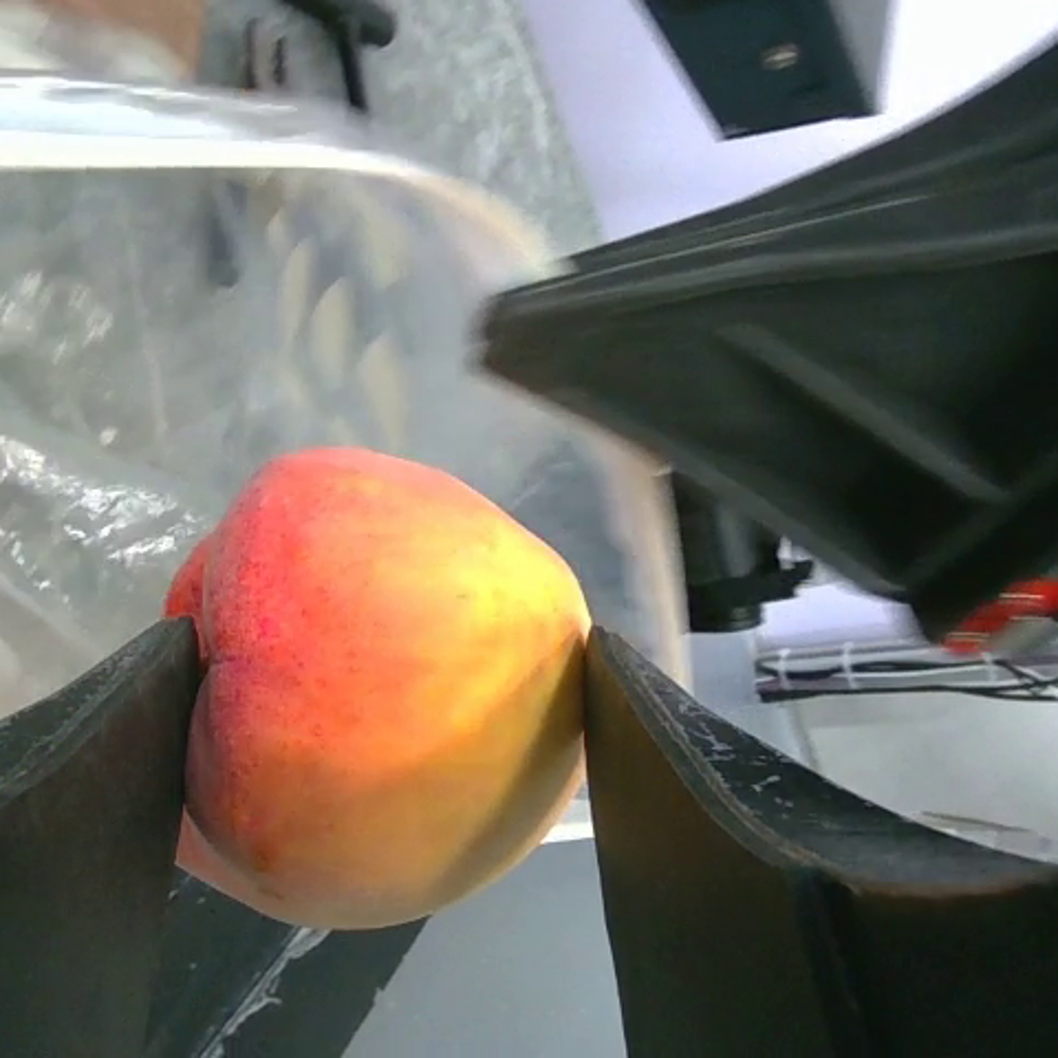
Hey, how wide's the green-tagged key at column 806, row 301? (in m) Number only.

no green-tagged key in this image

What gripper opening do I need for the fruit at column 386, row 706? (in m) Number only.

0.053

